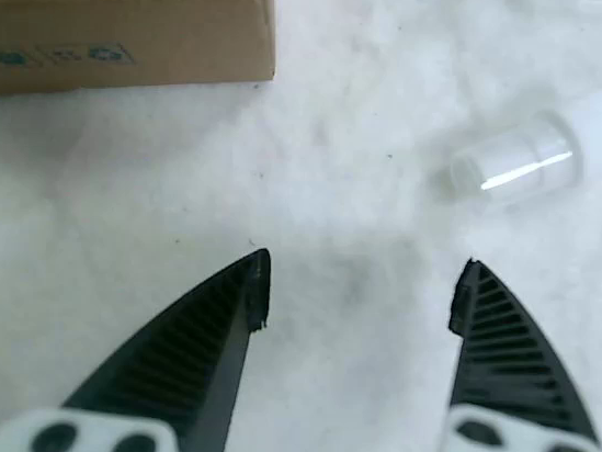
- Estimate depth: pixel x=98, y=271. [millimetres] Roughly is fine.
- 150 mm.
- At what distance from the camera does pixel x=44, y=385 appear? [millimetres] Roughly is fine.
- 147 mm.
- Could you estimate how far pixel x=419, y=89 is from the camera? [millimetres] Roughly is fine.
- 155 mm.
